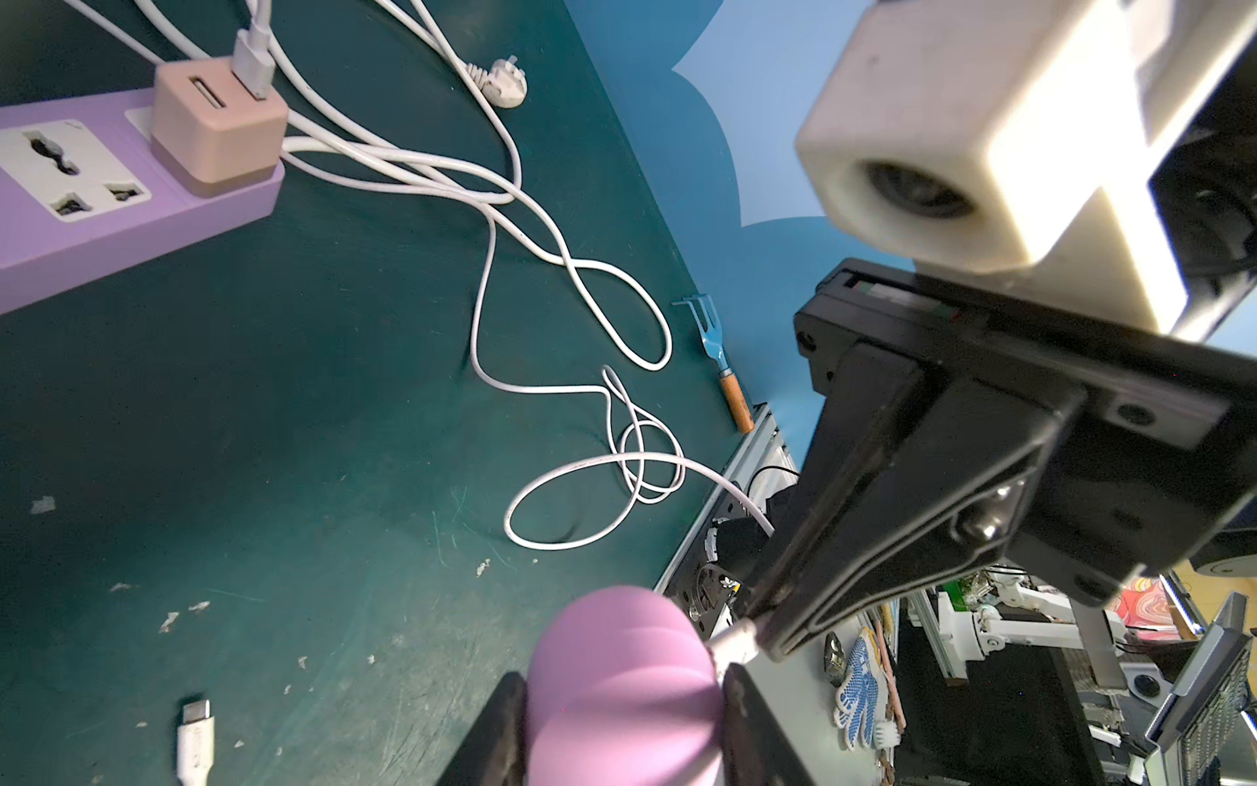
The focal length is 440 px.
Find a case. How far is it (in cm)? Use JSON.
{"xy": [626, 680], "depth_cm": 7.7}
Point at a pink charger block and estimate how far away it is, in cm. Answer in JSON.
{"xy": [214, 130], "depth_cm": 18.0}
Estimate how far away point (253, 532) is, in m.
0.209
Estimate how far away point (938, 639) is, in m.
1.086
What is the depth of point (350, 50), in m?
0.314
